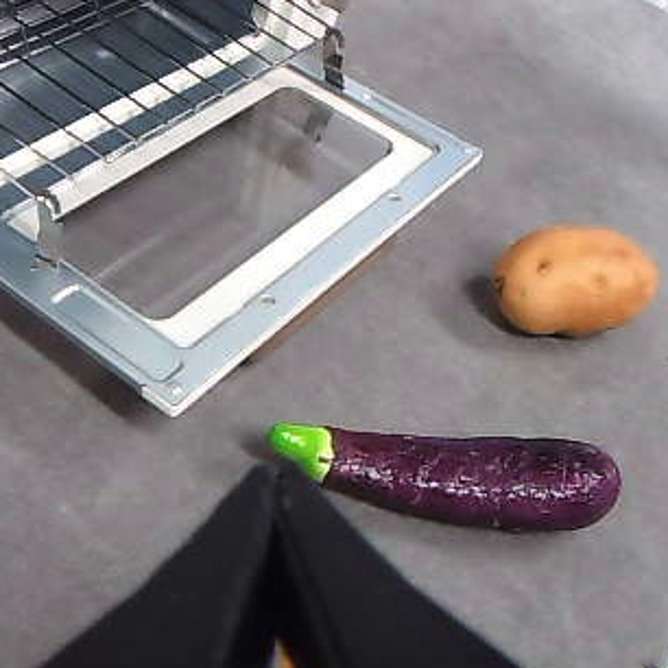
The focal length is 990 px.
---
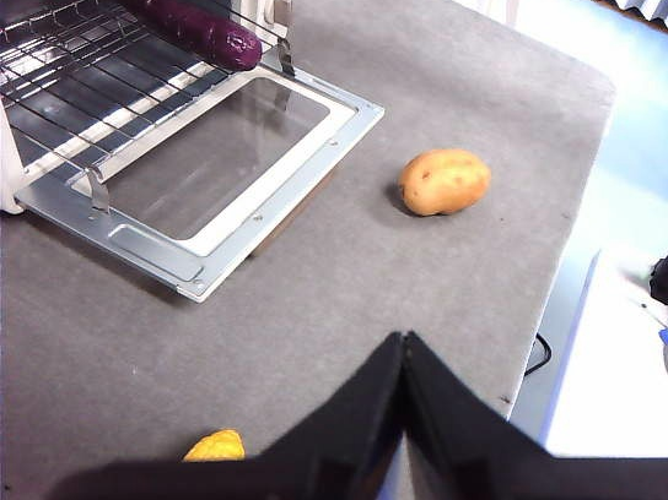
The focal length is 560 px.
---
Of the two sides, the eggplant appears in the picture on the left.
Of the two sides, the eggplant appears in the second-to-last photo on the right.
